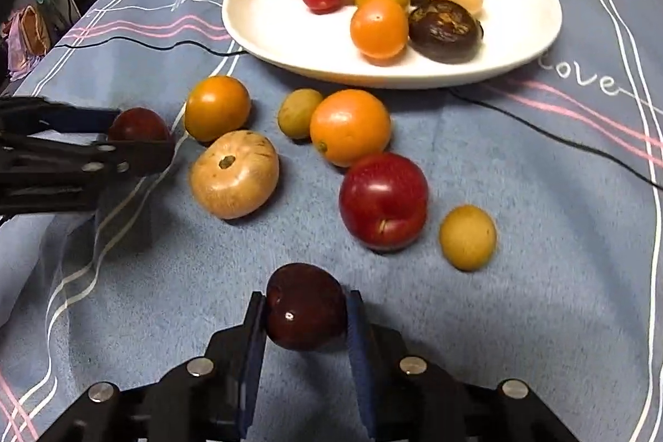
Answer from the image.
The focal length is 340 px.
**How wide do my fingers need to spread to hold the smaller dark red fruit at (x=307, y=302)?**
Best guess: 2.6 centimetres.

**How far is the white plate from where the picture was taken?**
Maybe 23.4 centimetres.

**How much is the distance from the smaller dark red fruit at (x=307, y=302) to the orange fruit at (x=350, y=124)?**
My estimate is 8.2 centimetres.

